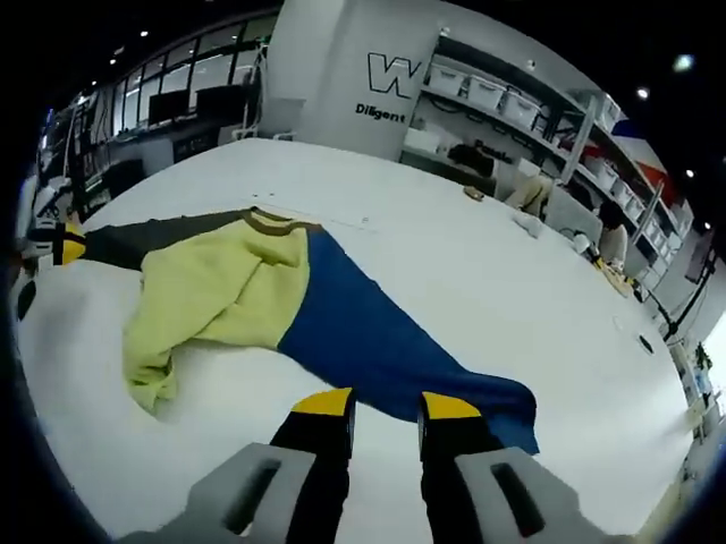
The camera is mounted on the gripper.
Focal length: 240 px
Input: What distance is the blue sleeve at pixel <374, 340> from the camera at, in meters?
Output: 0.234 m
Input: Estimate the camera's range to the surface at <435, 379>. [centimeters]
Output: 20.9 cm
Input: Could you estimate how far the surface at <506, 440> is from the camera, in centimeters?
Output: 16.7 cm
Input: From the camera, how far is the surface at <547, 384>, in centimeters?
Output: 23.4 cm
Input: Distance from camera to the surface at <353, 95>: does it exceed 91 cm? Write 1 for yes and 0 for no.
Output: 1
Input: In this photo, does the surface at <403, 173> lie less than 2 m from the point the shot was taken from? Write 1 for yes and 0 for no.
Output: 1
